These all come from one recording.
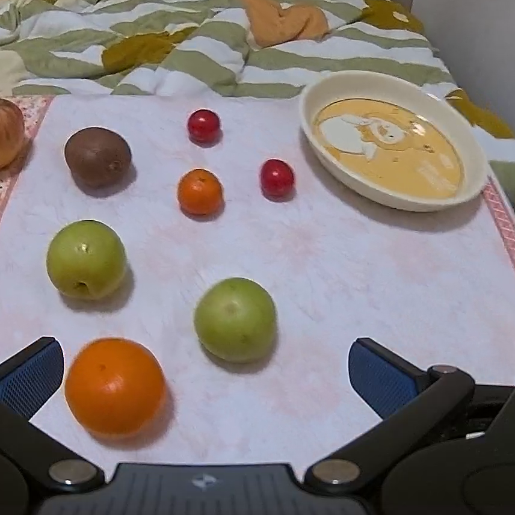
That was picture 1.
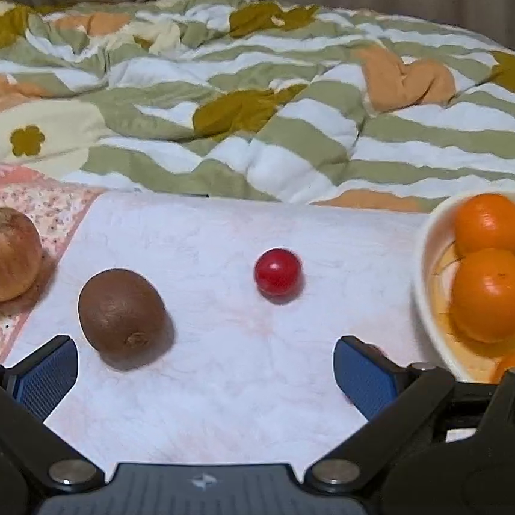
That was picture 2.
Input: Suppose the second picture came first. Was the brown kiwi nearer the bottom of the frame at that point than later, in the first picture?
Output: yes
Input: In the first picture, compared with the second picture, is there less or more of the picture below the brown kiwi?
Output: more
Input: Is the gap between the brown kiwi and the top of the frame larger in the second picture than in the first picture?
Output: yes
